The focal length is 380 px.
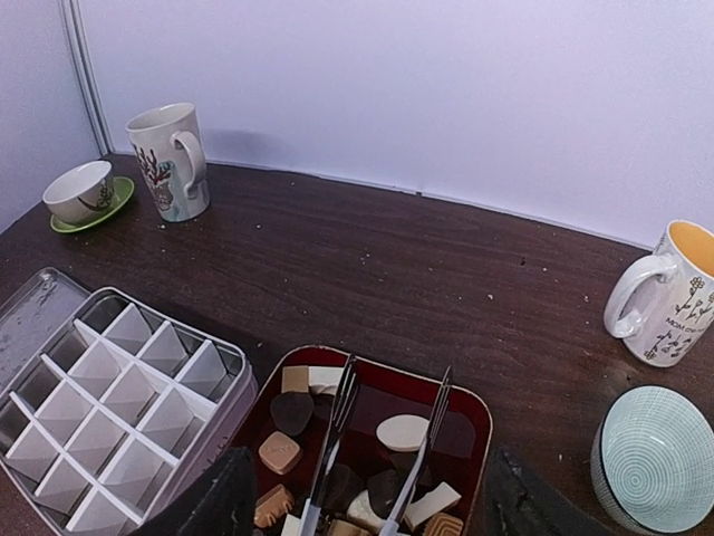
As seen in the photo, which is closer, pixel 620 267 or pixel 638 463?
pixel 638 463

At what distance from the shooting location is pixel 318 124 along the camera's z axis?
20.62 inches

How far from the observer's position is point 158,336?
0.262 meters

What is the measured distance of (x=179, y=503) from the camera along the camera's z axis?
6.2 cm

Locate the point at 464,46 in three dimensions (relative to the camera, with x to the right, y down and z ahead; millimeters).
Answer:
(122, -261, 390)

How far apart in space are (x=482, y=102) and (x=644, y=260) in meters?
0.279

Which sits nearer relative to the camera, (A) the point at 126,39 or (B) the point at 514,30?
(B) the point at 514,30

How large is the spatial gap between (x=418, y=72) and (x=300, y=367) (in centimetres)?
37.3

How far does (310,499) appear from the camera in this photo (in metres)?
0.190

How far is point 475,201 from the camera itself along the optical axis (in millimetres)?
519

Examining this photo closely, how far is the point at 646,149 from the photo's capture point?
37.5 centimetres

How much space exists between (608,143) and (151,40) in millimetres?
729

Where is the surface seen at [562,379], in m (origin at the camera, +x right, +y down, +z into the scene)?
(0.173, 0.099, 0.287)

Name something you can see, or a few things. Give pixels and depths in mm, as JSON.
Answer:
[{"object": "chocolate", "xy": [404, 431], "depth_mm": 243}, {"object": "orange-lined mug", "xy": [664, 293], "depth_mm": 249}, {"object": "white gridded box", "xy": [123, 391], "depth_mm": 229}, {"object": "ribbed bowl", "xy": [658, 458], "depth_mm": 202}, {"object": "dark red tray", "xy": [474, 408], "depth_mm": 258}]

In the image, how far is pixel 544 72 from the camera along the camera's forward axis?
37.4 centimetres

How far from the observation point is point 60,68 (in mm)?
529

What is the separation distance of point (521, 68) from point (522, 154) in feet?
0.374

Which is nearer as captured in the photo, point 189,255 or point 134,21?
point 189,255
